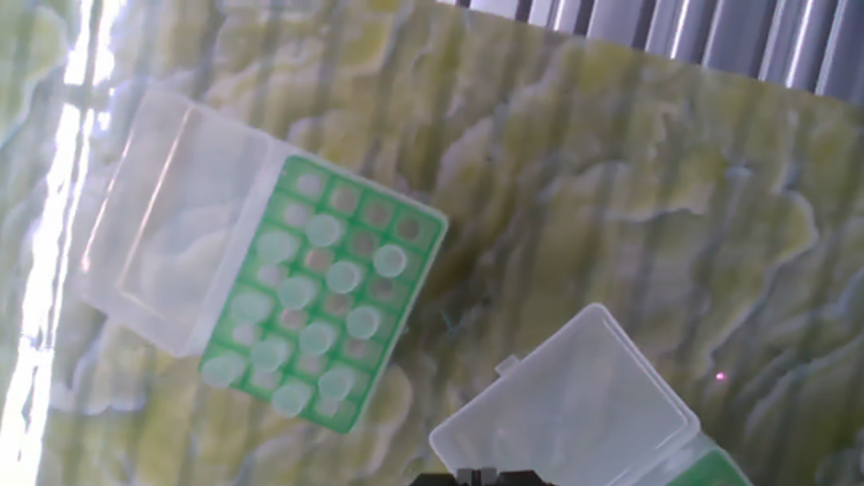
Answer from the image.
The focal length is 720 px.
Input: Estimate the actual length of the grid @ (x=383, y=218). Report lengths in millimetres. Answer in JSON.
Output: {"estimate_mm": 121}
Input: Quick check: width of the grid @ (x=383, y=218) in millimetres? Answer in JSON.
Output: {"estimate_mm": 84}
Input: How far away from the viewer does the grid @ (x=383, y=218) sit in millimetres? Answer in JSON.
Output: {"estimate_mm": 359}
